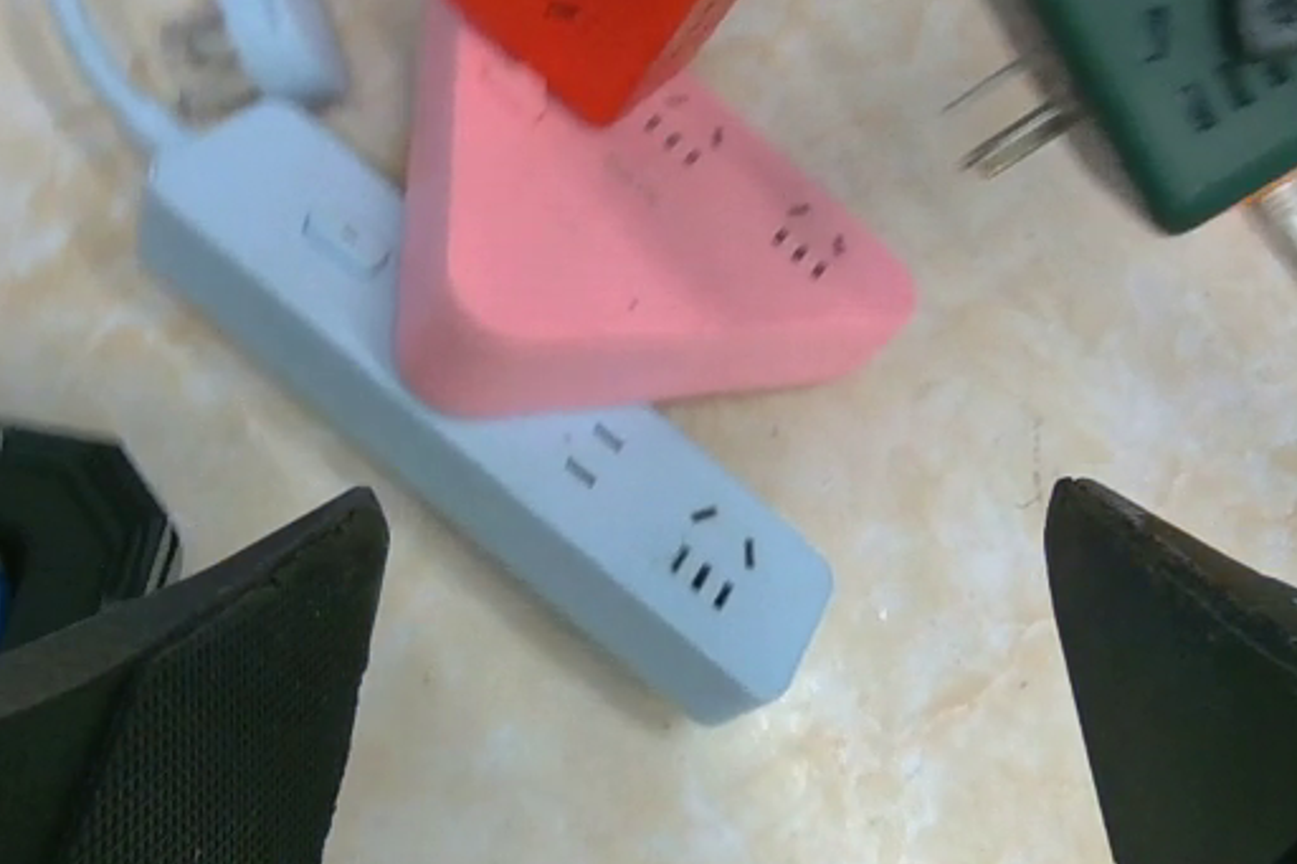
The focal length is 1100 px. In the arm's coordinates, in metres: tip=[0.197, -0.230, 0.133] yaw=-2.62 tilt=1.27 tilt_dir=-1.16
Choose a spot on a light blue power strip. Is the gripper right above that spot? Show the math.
Light blue power strip: pixel (594, 520)
Going straight down, the gripper lands at: (533, 629)
Error right in the picture ≈ 0.004 m
Error up in the picture ≈ 0.019 m
Picture right, in the arm's axes = (cos(yaw), sin(yaw)) = (cos(-2.62), sin(-2.62)) = (-0.867, -0.498)
Picture up, in the arm's axes = (-sin(yaw), cos(yaw)) = (0.498, -0.867)
Move = error right × picture right + error up × picture up = 0.004 × (-0.867, -0.498) + 0.019 × (0.498, -0.867) = (0.006, -0.018) m
Goal = tip + move = (0.197, -0.230) + (0.006, -0.018) = (0.203, -0.248) m
Distance to move = √(0.006² + (-0.018)²) = 0.019 m
Lined up (within 0.02 m)? 0.019 < 0.02, so yes
